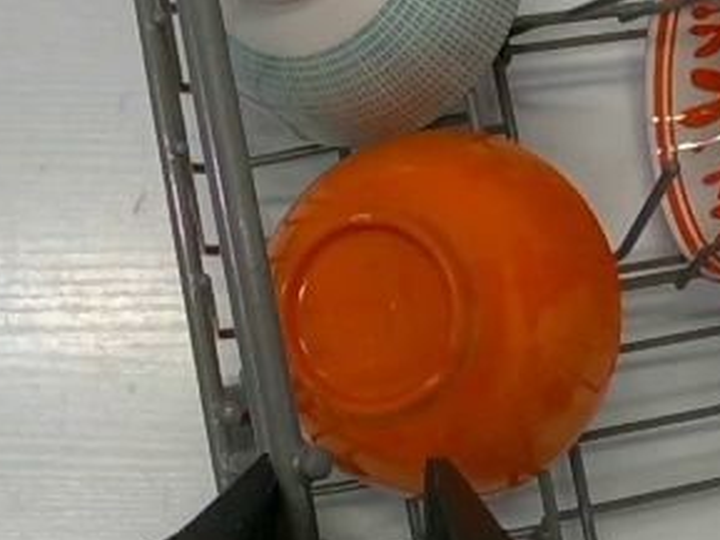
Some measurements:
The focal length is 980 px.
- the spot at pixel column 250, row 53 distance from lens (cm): 29.0
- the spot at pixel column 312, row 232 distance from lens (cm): 26.6
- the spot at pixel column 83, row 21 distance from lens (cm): 37.9
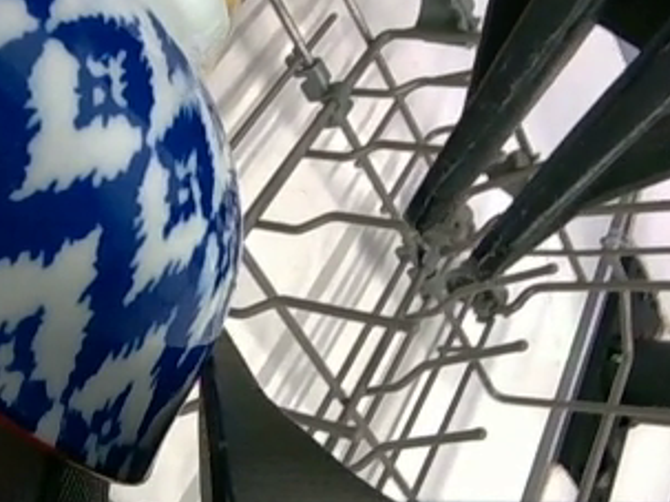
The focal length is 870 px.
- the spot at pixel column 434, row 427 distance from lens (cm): 50.6
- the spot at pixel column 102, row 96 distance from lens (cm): 8.8
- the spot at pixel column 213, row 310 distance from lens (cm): 11.2
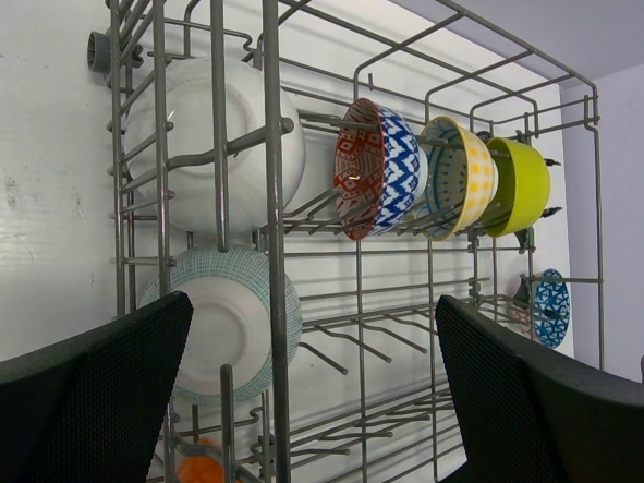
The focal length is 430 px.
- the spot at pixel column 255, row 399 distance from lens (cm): 36.9
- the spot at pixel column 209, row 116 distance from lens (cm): 23.9
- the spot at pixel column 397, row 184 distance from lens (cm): 31.7
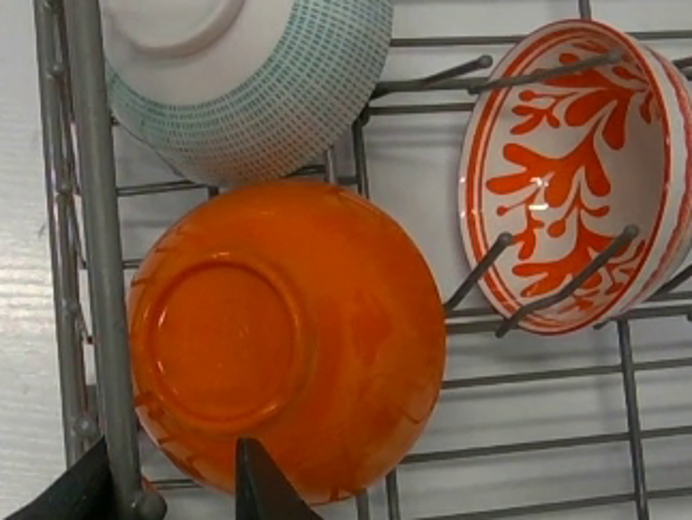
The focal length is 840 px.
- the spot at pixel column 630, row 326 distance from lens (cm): 39.4
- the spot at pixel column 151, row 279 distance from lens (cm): 25.9
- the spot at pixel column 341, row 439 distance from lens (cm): 25.4
